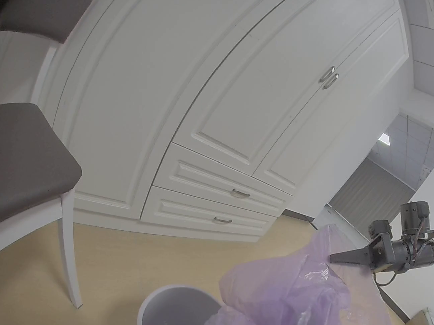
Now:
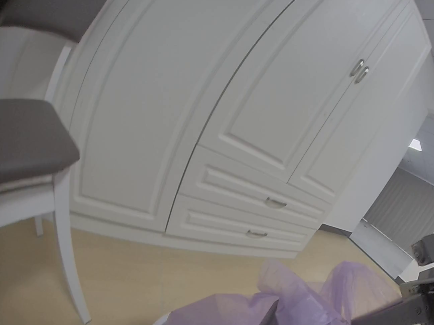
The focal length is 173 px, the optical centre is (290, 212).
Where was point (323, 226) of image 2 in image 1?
[286, 211]
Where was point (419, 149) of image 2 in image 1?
[388, 143]
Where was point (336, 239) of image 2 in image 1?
[298, 224]
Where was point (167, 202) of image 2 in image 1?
[142, 193]
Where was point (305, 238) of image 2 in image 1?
[266, 224]
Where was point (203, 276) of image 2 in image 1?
[175, 258]
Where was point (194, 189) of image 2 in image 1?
[167, 181]
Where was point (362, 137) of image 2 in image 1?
[325, 137]
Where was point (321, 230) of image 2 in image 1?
[284, 215]
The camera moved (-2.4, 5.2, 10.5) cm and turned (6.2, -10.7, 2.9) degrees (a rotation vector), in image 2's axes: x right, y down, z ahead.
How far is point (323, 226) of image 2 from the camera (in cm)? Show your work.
Match in image 1: (286, 211)
Lens distortion: small
Without the rotation = (286, 211) rotated by (-6.2, 10.7, -2.9) degrees = (319, 229)
Parallax in x = 319 - 323 = -4 px, too small to triangulate
Estimated depth ≈ 212.1 cm
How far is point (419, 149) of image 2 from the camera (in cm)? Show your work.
Match in image 1: (388, 143)
Lens distortion: too large to triangulate
Estimated depth ≈ 400.5 cm
